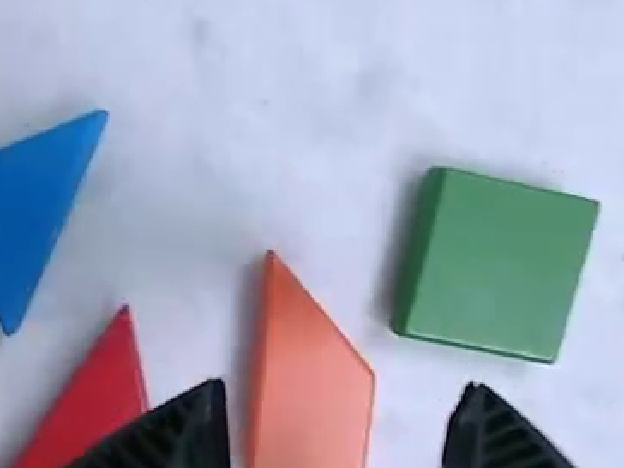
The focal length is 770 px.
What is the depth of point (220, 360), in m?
0.16
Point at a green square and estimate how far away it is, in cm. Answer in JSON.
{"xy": [496, 259], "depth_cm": 15.4}
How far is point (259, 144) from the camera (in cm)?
15.5
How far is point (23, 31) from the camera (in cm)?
14.7
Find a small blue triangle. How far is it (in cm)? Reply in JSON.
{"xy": [23, 206], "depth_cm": 14.5}
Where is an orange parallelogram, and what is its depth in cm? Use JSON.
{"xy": [311, 414], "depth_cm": 16.2}
